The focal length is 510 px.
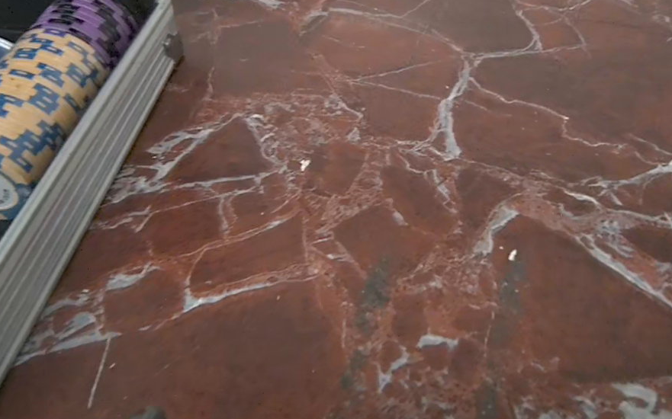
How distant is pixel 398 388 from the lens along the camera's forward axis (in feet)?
0.609

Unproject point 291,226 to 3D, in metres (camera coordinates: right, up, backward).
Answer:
(-0.017, -0.006, -0.228)

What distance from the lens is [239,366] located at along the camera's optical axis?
0.195 m

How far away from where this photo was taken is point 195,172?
9.78 inches

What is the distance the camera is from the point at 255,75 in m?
0.288

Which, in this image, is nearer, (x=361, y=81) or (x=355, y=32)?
(x=361, y=81)

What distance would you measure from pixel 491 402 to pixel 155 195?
0.526ft

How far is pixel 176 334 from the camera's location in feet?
0.667

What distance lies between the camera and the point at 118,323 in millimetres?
208

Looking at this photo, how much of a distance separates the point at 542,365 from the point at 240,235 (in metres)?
0.129

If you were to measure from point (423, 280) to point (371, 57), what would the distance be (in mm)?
140

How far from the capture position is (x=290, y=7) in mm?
327

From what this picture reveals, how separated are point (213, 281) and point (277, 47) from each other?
144mm

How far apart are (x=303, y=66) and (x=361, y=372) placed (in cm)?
16.6

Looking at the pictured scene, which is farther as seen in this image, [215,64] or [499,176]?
[215,64]

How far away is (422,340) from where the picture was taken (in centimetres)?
19.5

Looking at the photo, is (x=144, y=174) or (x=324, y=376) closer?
(x=324, y=376)

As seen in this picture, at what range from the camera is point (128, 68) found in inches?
9.69

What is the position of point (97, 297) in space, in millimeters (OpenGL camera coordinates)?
(-87, -29, -215)

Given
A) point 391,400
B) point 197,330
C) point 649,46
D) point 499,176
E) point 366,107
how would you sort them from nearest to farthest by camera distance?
point 391,400, point 197,330, point 499,176, point 366,107, point 649,46

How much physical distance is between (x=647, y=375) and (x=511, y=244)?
0.067 meters

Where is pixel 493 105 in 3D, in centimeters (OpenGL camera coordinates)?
(8.6, 5.3, -26.6)

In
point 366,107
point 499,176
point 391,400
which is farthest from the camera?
point 366,107
